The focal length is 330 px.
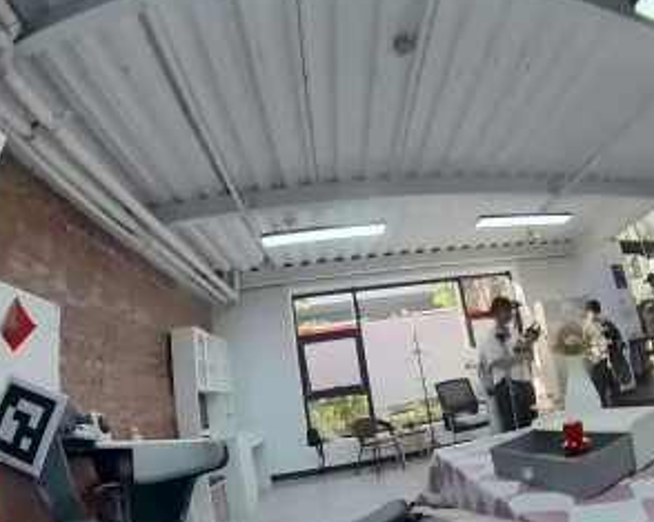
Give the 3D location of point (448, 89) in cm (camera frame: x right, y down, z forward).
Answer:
(80.8, -126.5, 226.3)

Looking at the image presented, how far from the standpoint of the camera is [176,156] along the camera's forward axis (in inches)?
107.90

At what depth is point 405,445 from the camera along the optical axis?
3871 mm

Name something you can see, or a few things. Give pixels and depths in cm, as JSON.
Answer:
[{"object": "box", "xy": [588, 454], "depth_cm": 32.6}]

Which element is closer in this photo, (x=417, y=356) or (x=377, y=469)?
(x=377, y=469)

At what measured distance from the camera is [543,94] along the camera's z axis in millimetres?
2203

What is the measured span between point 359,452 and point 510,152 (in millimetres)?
3848

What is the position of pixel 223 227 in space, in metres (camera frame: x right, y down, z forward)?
(-1.151, -0.385, 3.856)

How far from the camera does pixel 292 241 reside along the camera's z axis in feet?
11.224

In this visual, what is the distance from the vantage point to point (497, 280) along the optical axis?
480.8cm

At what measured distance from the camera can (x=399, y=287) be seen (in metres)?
5.010

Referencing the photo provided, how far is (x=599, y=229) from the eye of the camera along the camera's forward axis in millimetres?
4135

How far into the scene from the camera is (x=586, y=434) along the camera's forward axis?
416 mm

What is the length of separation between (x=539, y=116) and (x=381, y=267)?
9.910 feet

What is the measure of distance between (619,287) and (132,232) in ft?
21.607

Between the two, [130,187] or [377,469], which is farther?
[377,469]

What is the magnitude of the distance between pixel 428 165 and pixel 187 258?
253.8 centimetres
